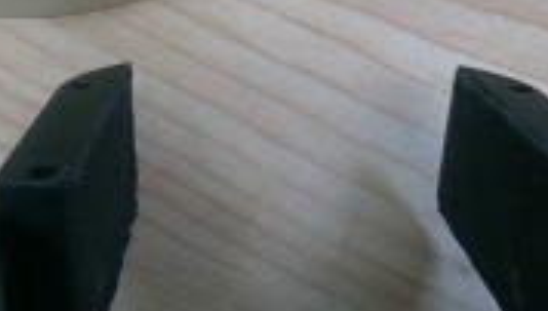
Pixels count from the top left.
Which of the spot at pixel 309,72 and the spot at pixel 78,103 is at the front, depth-wise?
Answer: The spot at pixel 78,103 is nearer.
Which of the spot at pixel 447,266 and the spot at pixel 491,177 is at the front, depth-wise?
Answer: The spot at pixel 491,177 is nearer.
Which of the spot at pixel 303,161 and the spot at pixel 121,115 is at the front, depth-wise?
Answer: The spot at pixel 121,115 is nearer.
How far away from the viewer does the spot at pixel 355,41 sit in inches?
Answer: Roughly 5.1 inches from the viewpoint.
Between the spot at pixel 78,103 and the spot at pixel 121,115, how far is it in inches?
Answer: About 0.3 inches, straight-line.
